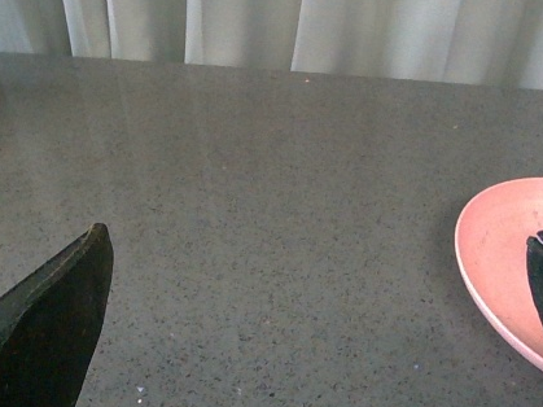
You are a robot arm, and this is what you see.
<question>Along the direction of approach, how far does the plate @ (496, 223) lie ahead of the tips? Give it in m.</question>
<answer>0.277 metres.</answer>
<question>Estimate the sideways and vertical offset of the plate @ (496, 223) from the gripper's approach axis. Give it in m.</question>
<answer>Right by 0.194 metres and down by 0.223 metres.</answer>
